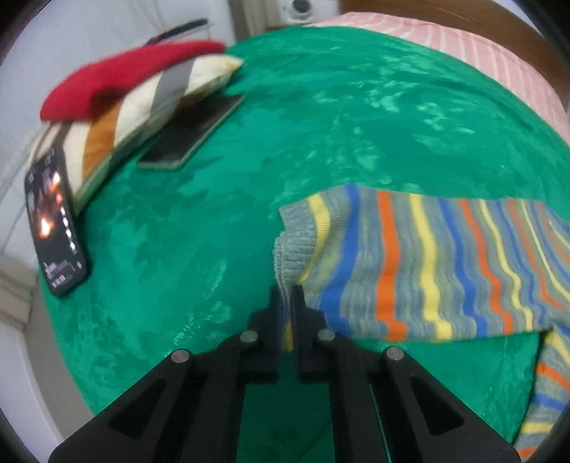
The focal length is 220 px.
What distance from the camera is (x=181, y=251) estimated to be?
13.9 cm

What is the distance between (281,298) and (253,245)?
1.75 inches

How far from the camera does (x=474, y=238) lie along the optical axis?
109mm

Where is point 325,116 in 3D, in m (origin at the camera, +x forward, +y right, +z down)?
(0.204, 0.042, -0.119)

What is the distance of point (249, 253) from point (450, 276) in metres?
0.124

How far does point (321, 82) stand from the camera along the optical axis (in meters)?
0.249

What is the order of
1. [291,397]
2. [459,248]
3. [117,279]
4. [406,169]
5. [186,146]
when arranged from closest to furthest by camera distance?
[291,397]
[459,248]
[117,279]
[406,169]
[186,146]

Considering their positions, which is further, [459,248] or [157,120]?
[157,120]

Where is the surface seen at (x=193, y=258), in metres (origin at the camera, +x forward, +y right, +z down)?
(0.135, -0.059, 0.017)

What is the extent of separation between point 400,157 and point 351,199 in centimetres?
8.0

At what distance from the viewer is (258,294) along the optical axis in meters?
0.121

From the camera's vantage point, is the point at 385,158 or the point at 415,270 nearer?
the point at 415,270

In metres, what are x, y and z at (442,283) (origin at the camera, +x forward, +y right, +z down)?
(0.101, 0.090, 0.029)

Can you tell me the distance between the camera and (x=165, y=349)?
10.5cm

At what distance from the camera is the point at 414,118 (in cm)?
19.7

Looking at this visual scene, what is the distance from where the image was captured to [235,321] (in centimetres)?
11.3

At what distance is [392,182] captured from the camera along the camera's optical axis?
0.501 ft

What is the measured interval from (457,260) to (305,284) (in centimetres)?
9.6

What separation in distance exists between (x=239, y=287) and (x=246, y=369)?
0.206 ft

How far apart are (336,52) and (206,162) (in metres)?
0.384

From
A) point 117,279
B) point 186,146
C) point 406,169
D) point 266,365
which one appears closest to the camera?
point 266,365

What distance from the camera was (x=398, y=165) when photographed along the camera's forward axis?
0.161m

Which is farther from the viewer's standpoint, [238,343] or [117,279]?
[117,279]
